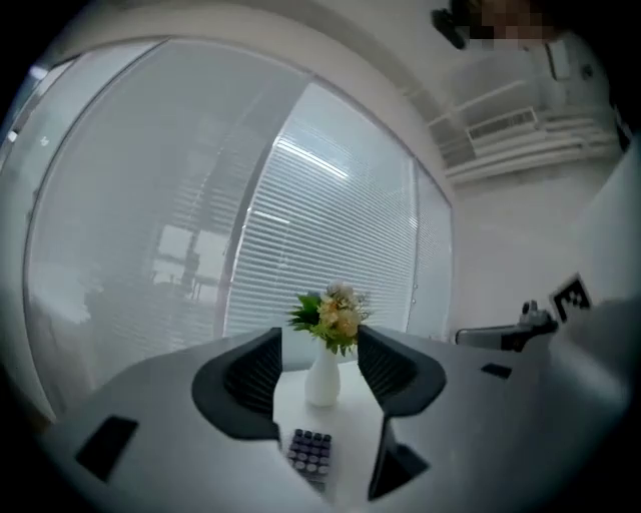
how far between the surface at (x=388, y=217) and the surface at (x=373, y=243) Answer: 210 millimeters.
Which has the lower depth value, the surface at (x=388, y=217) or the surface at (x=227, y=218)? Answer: The surface at (x=227, y=218).
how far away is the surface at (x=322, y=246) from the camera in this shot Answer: 586 millimeters.
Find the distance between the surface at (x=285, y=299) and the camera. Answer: 508 millimeters.
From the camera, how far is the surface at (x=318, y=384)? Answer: 317 millimeters.
